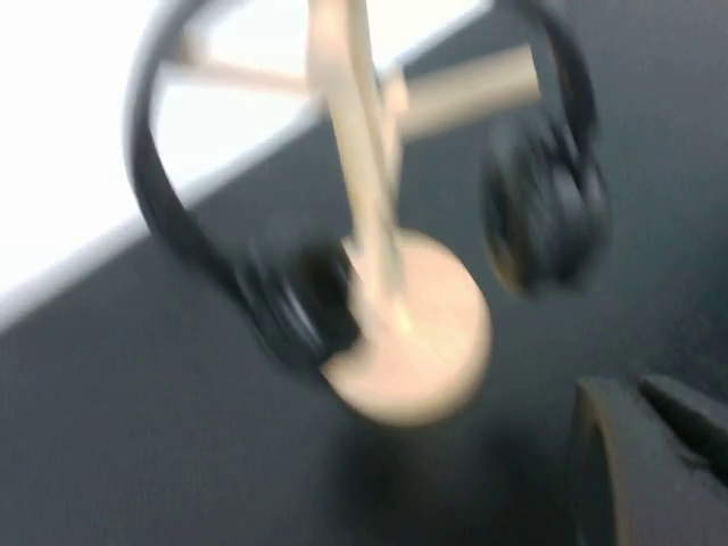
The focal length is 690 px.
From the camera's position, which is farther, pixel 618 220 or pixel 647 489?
pixel 618 220

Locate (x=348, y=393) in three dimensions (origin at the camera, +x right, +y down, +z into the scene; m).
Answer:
(-0.012, 0.076, 0.461)

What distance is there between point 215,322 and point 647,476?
0.465 m

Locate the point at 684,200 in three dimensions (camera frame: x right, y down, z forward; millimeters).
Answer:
(216, -54, 474)

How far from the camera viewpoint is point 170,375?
50.5 cm

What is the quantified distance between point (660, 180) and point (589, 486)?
0.431 meters

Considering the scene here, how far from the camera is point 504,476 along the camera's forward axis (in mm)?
408

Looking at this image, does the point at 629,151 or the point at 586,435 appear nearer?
the point at 586,435

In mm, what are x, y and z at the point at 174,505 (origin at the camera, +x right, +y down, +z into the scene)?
(-123, 145, 447)

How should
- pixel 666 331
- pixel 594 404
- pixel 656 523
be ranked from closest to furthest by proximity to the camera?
1. pixel 656 523
2. pixel 594 404
3. pixel 666 331

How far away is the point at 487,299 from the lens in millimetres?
474

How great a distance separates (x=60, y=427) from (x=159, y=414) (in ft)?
0.251

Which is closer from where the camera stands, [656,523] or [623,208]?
[656,523]

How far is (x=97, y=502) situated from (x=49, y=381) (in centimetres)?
11.5

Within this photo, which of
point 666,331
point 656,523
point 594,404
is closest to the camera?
point 656,523

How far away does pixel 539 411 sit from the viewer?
42.3 cm

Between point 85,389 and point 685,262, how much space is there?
0.428 metres

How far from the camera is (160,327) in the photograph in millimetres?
534

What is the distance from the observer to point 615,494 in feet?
0.269

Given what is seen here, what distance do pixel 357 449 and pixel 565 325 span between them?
0.511 feet

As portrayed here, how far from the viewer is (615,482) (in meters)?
0.084

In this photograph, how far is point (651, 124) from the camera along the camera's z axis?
51.6cm

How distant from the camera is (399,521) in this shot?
16.09 inches
